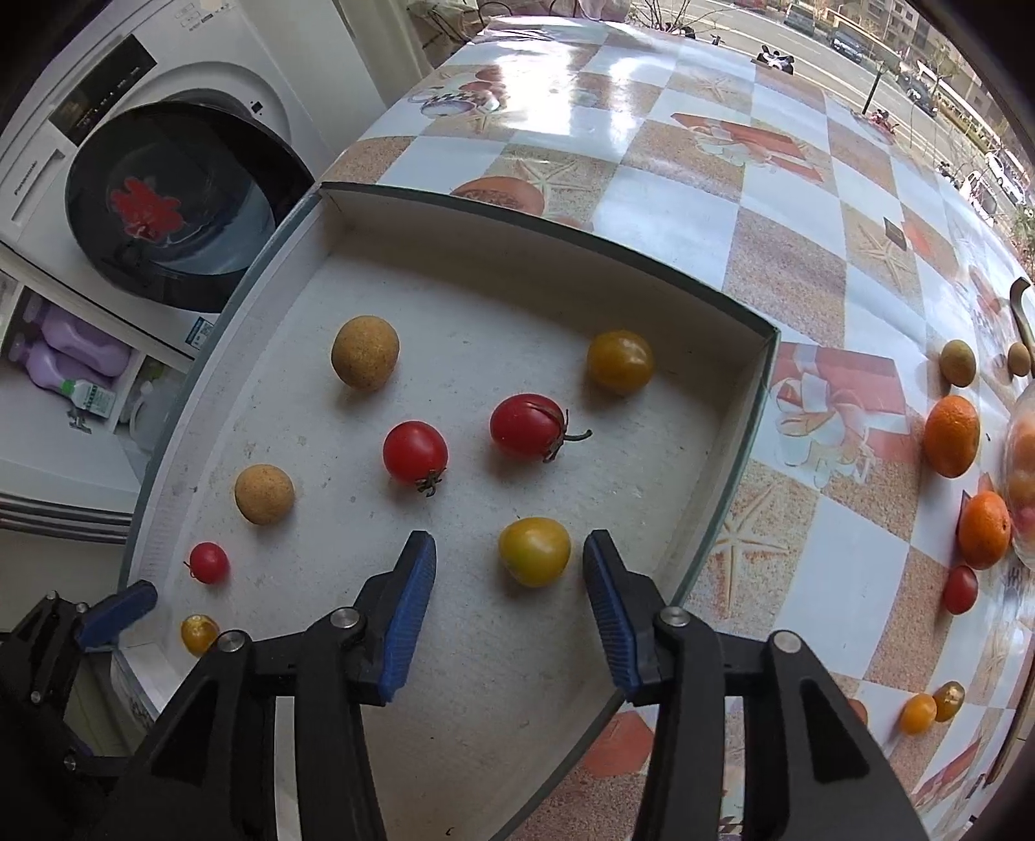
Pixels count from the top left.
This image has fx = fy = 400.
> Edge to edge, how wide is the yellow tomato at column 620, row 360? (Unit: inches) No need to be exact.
Around 1 inch, I'd say.
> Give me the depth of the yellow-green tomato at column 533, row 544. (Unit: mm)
Approximately 114 millimetres.
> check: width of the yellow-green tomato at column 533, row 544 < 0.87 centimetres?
no
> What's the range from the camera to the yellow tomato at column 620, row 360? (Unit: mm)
Roughly 122 millimetres.
